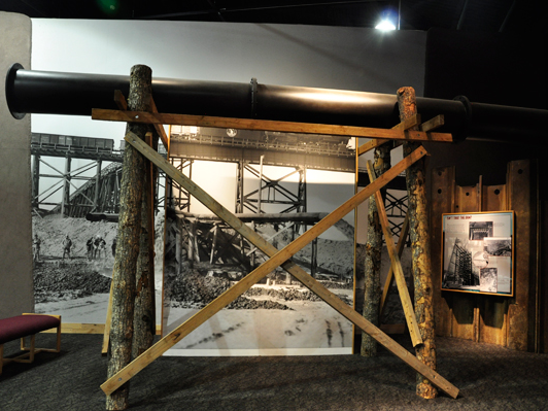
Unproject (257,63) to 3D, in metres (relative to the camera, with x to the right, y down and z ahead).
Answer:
(-0.26, -2.22, 5.67)

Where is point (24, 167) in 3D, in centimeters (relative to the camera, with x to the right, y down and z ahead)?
(-360, -55, 537)

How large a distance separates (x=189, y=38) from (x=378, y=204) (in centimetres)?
387

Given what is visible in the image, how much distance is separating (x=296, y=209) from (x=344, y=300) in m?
1.38

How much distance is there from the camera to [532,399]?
3.33m

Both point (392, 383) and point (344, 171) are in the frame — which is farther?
point (344, 171)

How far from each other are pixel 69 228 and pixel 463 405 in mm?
5355

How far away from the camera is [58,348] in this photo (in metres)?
4.44

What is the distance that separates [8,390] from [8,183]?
10.0ft

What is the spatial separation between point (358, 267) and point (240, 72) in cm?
356

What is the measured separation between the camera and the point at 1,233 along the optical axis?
5.21m

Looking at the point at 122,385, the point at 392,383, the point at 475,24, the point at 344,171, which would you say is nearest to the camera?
the point at 122,385

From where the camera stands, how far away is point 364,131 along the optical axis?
3.40m

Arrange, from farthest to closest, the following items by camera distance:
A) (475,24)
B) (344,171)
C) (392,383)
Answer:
(475,24) → (344,171) → (392,383)

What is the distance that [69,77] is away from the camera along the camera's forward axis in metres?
4.03

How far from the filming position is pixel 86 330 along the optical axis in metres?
5.35

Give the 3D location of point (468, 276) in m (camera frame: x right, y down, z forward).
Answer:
(2.90, 1.06, 5.31)

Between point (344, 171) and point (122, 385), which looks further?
point (344, 171)

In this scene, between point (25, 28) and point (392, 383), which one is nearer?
point (392, 383)

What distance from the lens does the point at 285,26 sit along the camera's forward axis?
5743 mm

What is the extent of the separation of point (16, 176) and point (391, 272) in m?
5.37

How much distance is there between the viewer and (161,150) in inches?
219

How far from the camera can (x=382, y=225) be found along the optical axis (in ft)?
13.0
